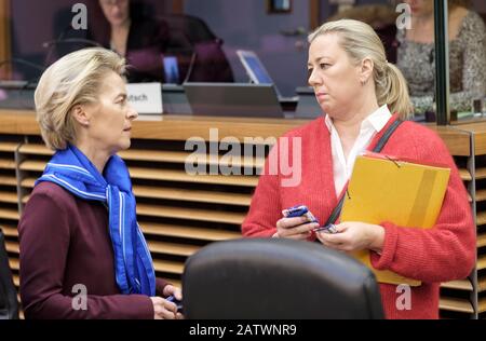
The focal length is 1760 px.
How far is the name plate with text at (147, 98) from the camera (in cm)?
976.9
